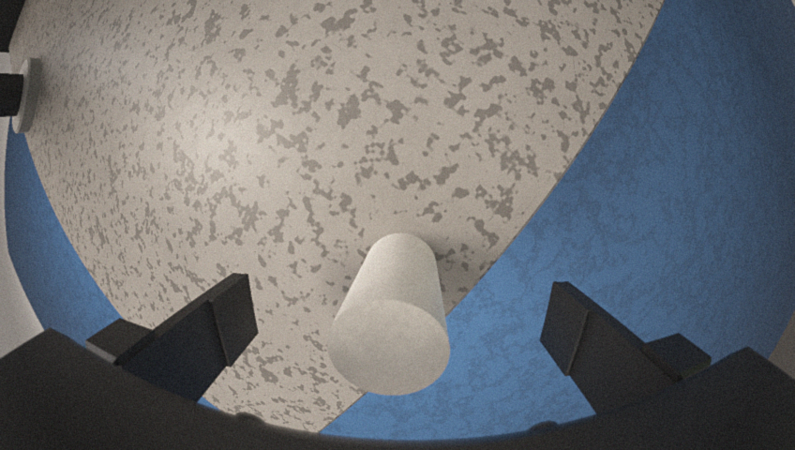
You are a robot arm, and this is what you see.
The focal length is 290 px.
To line up with pixel (226, 183), the gripper must shift left.
Pixel (226, 183) lies ahead of the gripper tips, along the gripper axis, by 3 cm.
For a straight-on approach to pixel (352, 27), shift the end effector 2 cm left and 10 cm up.
